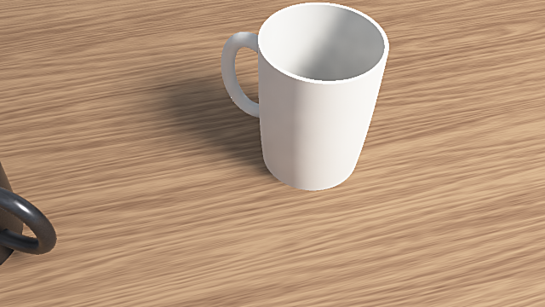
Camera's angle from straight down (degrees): 40 deg
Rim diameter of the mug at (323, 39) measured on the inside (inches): 2.9 inches
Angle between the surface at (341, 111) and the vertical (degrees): 0 deg
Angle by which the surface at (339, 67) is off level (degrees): 88 deg
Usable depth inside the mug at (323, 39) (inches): 3.9 inches
